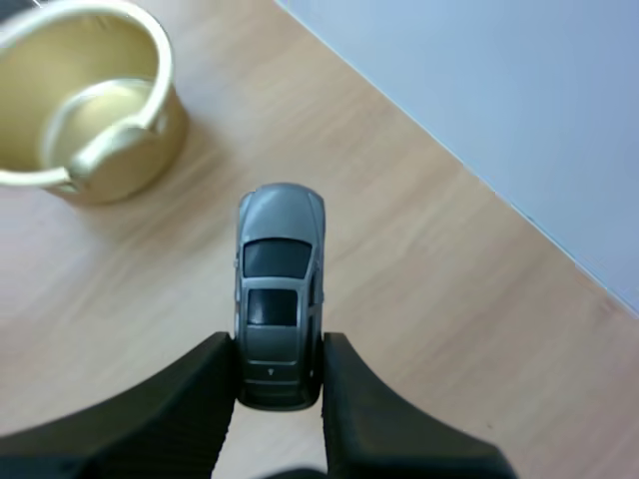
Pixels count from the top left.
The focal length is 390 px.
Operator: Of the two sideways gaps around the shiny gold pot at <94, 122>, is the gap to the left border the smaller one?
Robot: Yes
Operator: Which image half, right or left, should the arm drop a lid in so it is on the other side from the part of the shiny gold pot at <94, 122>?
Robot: Right
